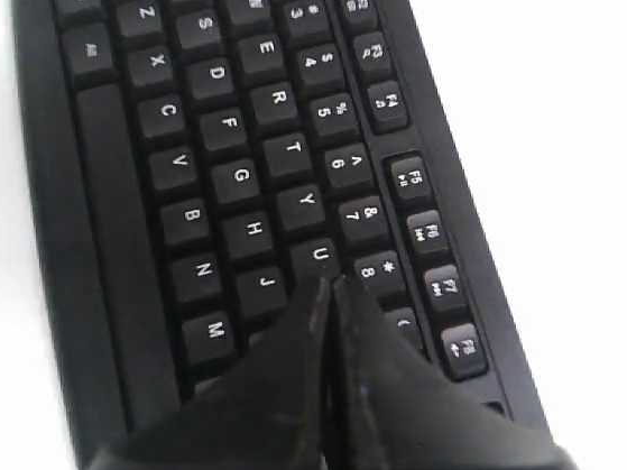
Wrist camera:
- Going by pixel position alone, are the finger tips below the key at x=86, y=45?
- Yes.
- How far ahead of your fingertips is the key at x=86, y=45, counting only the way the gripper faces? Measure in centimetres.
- 10.0 cm.
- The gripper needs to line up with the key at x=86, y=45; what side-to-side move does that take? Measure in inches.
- Left: 3.3 in.
